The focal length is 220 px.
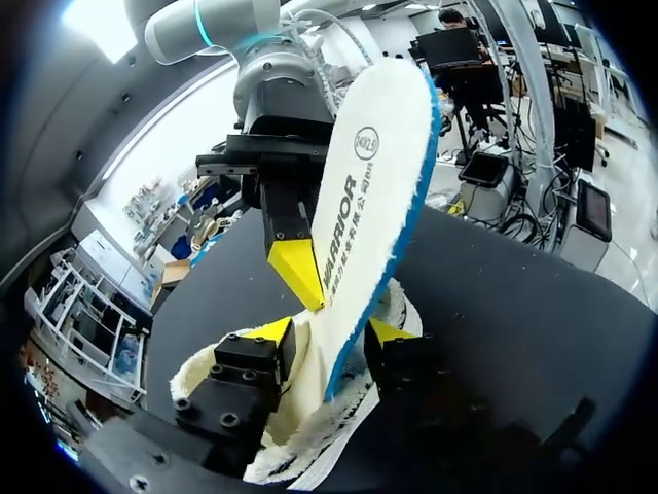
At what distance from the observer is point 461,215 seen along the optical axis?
1046 mm

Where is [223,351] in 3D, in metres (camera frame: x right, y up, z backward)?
(-0.043, -0.045, -0.072)

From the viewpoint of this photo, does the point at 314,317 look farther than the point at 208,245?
No

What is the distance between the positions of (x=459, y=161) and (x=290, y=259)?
1.79 metres

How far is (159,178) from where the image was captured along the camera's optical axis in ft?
10.89

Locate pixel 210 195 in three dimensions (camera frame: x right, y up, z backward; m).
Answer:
(-2.294, 0.878, -3.615)

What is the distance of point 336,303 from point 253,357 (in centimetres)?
4.2

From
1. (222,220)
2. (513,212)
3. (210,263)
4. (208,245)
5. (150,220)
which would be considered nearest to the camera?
(210,263)

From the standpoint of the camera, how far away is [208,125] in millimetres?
3416

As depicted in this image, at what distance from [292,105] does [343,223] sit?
4.20 inches

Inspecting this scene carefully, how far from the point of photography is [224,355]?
2.83 inches

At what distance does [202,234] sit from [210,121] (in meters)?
3.70

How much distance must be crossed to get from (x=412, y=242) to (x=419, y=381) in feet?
0.61

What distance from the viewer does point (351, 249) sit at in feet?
0.27

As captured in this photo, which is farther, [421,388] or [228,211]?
[228,211]

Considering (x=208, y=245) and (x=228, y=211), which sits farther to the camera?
(x=228, y=211)

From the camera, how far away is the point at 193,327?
0.35 metres

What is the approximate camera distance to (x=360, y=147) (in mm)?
76

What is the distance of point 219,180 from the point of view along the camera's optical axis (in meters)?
3.36

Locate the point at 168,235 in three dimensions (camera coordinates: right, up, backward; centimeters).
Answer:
(-334.6, 12.5, -355.4)

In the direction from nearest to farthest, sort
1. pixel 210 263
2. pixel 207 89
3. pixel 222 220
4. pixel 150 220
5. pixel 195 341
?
1. pixel 195 341
2. pixel 210 263
3. pixel 222 220
4. pixel 207 89
5. pixel 150 220

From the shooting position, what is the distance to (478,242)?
185mm
